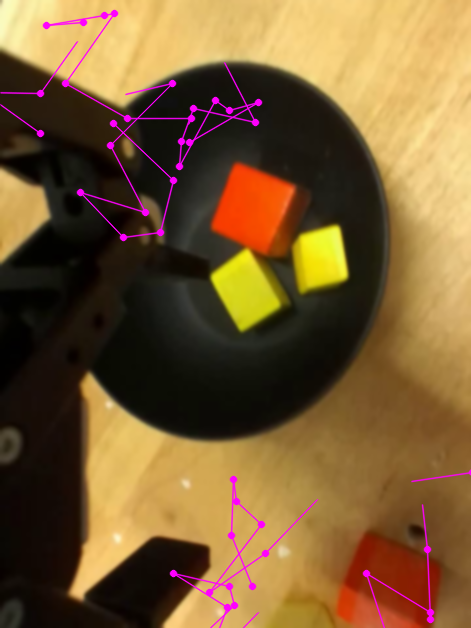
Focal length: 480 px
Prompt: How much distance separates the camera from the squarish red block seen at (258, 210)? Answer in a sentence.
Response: In camera coordinates, the squarish red block seen at (258, 210) has a depth of 24.4 centimeters.

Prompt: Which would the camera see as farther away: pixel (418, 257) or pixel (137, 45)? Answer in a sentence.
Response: Looking at pixel (418, 257) and pixel (137, 45), the one further back is pixel (137, 45).

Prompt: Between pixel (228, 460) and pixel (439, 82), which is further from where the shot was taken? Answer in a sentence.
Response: Of pixel (439, 82) and pixel (228, 460), the more remote from the camera is pixel (228, 460).

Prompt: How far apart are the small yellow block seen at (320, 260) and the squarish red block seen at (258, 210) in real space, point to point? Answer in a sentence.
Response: The vector from the small yellow block seen at (320, 260) to the squarish red block seen at (258, 210) has a length of 4.0 centimeters.

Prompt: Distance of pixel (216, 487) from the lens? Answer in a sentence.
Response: As far as I can tell, pixel (216, 487) is 29.2 centimeters from the camera.

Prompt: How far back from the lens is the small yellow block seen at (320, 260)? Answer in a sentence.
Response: The distance from the camera to the small yellow block seen at (320, 260) is 23.9 centimeters.

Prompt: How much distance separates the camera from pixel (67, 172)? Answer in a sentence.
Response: The distance between the lens and pixel (67, 172) is 11.0 centimeters.

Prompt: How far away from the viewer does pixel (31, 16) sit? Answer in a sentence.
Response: Relative to the camera, pixel (31, 16) sits at a depth of 35.6 centimeters.

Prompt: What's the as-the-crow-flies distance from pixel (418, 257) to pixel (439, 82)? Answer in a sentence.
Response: A string stretched from pixel (418, 257) to pixel (439, 82) would measure 8.4 centimeters.

